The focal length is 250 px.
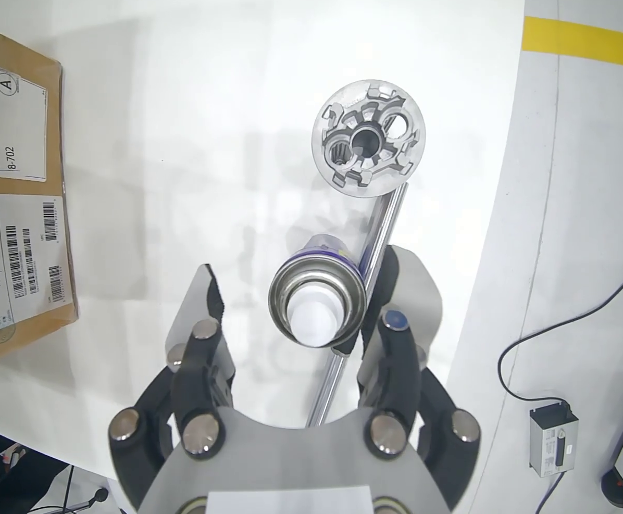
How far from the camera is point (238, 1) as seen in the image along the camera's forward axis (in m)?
0.17

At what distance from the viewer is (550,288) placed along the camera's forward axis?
0.73 meters

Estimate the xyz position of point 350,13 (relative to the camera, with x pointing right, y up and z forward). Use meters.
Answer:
(0.027, 0.171, 0.166)

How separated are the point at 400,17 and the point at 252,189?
163 millimetres

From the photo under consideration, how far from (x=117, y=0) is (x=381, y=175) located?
0.26 m

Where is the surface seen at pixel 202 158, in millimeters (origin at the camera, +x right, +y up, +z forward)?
(-89, 78, 199)

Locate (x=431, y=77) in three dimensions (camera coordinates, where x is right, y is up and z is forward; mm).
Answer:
(84, 125, 170)

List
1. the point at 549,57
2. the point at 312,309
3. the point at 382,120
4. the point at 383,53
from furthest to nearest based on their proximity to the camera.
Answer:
1. the point at 549,57
2. the point at 383,53
3. the point at 382,120
4. the point at 312,309

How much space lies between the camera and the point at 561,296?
0.73m

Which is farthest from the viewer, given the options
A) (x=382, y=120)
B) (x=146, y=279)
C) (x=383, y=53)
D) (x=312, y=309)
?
(x=146, y=279)

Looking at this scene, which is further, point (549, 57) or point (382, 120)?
point (549, 57)

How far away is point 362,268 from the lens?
0.621ft

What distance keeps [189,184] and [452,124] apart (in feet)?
0.68

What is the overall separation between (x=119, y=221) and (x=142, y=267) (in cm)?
4.7

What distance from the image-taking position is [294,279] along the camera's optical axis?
106 millimetres

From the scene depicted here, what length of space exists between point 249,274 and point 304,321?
0.13 metres

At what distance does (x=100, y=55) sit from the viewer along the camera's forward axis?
187 millimetres

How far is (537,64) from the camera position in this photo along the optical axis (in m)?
0.63

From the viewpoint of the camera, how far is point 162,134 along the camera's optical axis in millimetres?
197

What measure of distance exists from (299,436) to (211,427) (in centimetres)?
2.1

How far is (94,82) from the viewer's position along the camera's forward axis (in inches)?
7.60

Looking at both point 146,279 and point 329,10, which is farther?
point 146,279

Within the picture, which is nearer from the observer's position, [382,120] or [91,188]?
[382,120]
